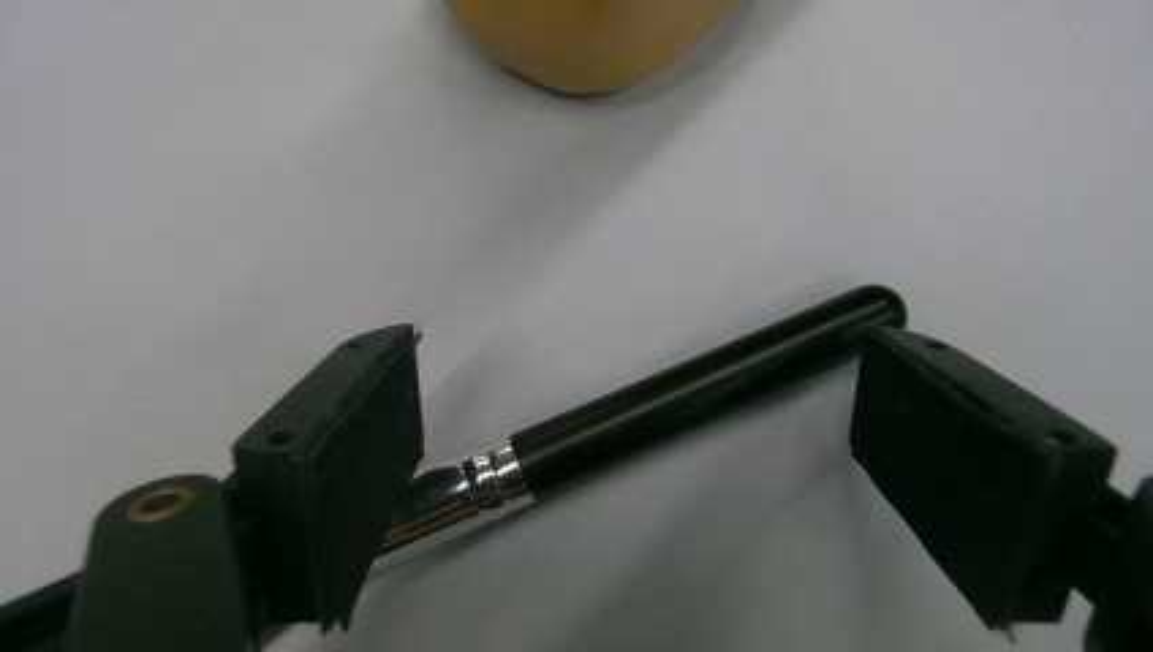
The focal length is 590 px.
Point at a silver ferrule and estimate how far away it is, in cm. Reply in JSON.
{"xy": [469, 490], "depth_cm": 10.0}
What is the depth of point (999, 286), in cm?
11.3
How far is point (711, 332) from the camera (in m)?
0.114
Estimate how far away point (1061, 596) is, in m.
0.063
